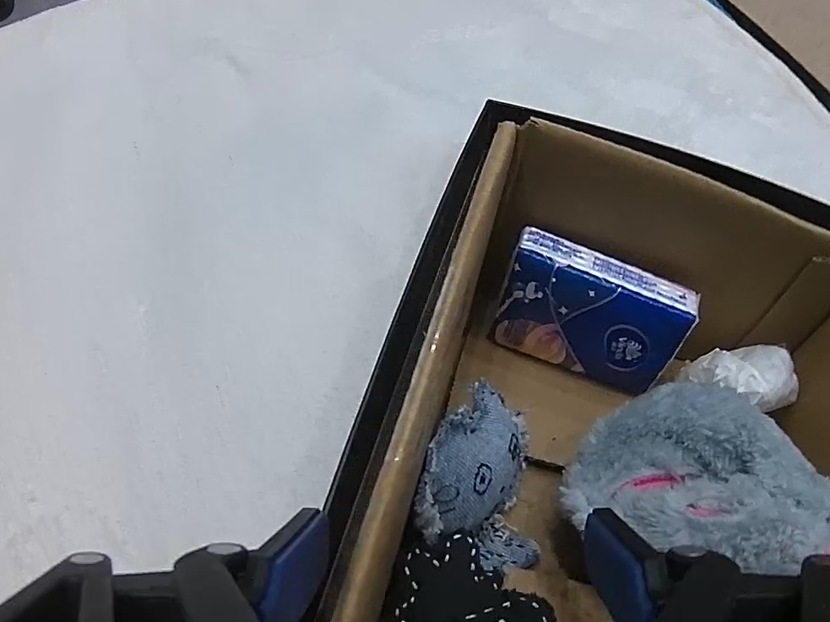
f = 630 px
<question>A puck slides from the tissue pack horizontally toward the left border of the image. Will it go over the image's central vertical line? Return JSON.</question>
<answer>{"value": "yes"}</answer>
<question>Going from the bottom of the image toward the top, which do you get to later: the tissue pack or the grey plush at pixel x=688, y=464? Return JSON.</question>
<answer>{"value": "the tissue pack"}</answer>
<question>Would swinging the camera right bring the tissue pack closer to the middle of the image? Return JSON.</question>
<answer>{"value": "yes"}</answer>
